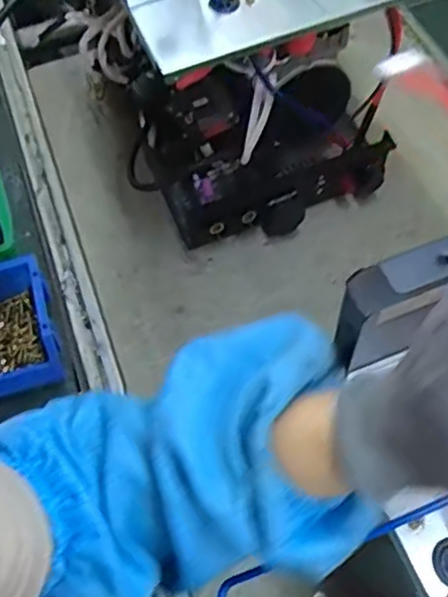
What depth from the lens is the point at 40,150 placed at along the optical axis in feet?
3.274

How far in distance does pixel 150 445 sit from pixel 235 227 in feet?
1.937

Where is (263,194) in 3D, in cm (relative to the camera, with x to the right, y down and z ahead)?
(5.1, -13.6, 83.0)

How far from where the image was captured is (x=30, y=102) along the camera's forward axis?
41.23 inches

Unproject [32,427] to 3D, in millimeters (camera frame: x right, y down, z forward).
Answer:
(-100, 67, 322)

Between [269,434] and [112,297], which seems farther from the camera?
[112,297]

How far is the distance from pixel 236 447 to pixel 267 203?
586 mm

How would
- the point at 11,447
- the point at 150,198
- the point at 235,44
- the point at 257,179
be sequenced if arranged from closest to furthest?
1. the point at 11,447
2. the point at 235,44
3. the point at 257,179
4. the point at 150,198

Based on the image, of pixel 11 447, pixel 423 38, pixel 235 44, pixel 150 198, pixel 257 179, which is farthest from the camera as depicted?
pixel 423 38

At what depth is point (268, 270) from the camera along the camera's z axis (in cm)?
90.5

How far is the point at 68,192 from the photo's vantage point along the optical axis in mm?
968

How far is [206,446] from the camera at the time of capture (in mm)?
286

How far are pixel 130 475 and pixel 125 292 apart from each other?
22.20 inches

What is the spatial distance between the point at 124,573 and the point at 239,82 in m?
0.700

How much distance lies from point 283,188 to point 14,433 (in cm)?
57.8

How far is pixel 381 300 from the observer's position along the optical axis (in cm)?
31.1

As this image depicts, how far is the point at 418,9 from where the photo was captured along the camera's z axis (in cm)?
115.1

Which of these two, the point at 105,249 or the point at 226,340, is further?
the point at 105,249

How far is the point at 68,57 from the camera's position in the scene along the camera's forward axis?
1101 millimetres

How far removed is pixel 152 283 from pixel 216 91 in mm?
273

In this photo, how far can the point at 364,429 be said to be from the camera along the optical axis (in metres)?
0.254

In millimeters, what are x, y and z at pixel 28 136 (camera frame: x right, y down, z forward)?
(-313, -259, 1004)
